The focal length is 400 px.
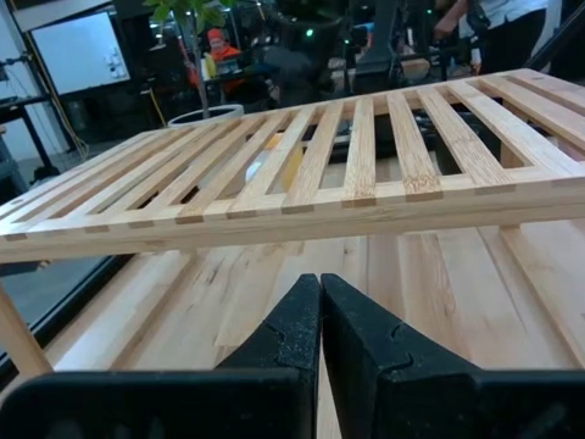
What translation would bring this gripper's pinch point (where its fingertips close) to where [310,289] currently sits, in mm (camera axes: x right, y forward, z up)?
(-3, -17, 4)

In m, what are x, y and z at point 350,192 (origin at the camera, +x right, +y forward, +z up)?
(0.028, 0.190, 0.013)

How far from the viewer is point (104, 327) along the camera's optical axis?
0.43 m

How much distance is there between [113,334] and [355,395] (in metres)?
0.41

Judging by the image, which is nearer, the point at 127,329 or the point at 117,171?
the point at 117,171

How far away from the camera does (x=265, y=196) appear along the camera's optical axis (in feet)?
0.67

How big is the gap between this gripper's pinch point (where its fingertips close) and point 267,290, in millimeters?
342

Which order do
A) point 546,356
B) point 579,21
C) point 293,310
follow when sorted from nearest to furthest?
point 293,310 < point 546,356 < point 579,21

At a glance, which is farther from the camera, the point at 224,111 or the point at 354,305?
the point at 224,111

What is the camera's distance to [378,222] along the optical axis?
0.18m

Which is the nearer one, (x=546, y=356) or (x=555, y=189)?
(x=555, y=189)

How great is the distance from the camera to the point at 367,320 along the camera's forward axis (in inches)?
3.01

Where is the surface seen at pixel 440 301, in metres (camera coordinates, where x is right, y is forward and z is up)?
(0.139, 0.374, -0.078)

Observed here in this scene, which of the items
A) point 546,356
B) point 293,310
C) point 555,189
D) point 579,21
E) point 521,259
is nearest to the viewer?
point 293,310

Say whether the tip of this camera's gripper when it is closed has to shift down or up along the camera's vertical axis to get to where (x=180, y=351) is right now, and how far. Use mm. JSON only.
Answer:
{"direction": "down", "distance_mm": 106}

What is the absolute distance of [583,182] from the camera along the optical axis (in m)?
0.16

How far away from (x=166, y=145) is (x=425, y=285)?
28.6cm

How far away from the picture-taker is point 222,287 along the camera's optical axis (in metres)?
0.47

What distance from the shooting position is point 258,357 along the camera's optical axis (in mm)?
61

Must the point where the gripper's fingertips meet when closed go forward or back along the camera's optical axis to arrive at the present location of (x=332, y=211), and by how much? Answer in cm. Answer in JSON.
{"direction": "forward", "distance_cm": 7.4}

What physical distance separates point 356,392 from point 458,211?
0.410 feet

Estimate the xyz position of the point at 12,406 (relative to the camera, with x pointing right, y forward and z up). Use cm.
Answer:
(-2.5, 3.5, -1.7)

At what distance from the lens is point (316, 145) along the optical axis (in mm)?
270

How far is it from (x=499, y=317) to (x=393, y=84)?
46.2 centimetres

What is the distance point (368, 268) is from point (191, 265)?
0.24 meters

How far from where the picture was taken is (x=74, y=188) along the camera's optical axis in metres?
0.28

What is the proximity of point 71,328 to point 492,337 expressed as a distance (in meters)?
0.43
